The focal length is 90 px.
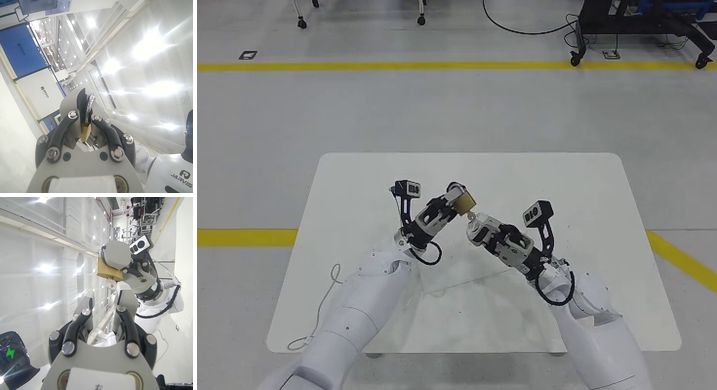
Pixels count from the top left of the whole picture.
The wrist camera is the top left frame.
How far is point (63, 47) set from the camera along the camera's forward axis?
6.382 m

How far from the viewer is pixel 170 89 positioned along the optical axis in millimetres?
3725

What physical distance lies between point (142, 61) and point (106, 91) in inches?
114.48

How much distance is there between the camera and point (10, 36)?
7.083ft

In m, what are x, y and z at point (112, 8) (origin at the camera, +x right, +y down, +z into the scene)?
(0.662, -3.601, 3.406)

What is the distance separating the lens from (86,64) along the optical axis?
6.332m

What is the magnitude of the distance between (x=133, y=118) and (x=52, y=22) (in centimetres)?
793.8

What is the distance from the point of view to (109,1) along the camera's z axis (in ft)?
9.653

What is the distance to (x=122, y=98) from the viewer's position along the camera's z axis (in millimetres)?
5579

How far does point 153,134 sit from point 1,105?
6.433m

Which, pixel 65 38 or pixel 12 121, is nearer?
pixel 12 121

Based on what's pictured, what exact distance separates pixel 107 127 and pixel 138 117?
5932 millimetres

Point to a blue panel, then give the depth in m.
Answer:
[21, 55], 2.306 m

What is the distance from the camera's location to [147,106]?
4.702 meters

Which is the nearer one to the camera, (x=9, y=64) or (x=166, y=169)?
(x=166, y=169)

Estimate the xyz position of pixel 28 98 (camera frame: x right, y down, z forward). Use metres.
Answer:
(-2.080, 0.059, 2.443)

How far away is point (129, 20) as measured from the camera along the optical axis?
355.4cm

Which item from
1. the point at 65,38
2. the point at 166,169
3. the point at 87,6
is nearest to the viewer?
the point at 166,169
